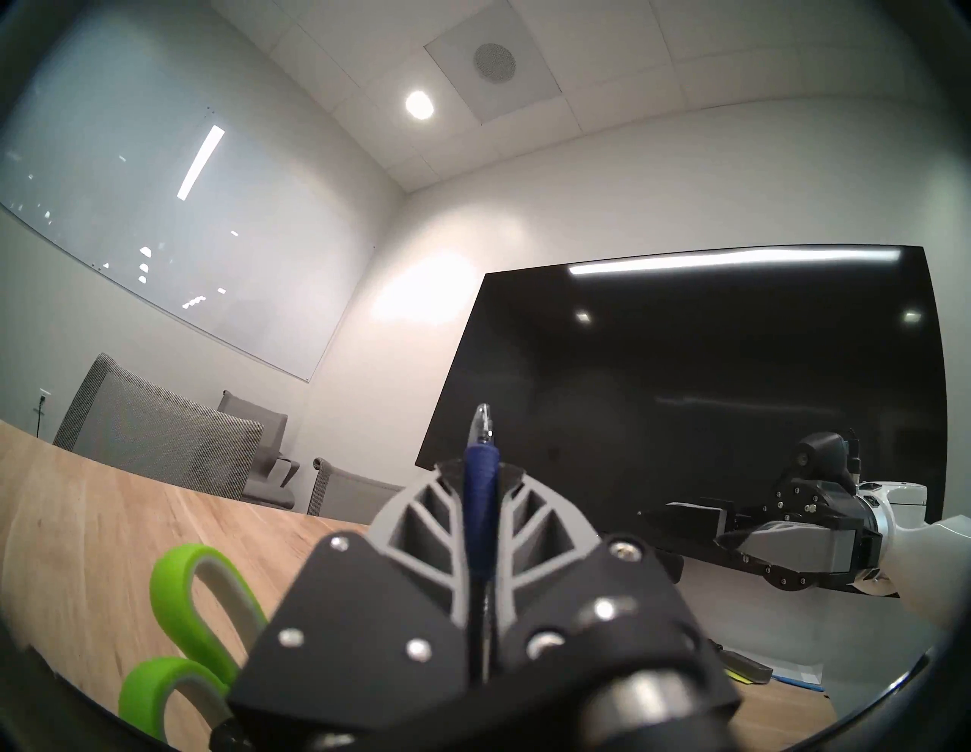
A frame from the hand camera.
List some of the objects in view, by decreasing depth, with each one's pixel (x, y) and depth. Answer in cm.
1. gray mesh chair: [263, 486]; 198.4 cm
2. black flat screen tv: [626, 387]; 113.5 cm
3. gray mesh chair: [337, 494]; 102.7 cm
4. gray mesh chair: [198, 442]; 81.3 cm
5. green scissors: [205, 677]; 6.9 cm

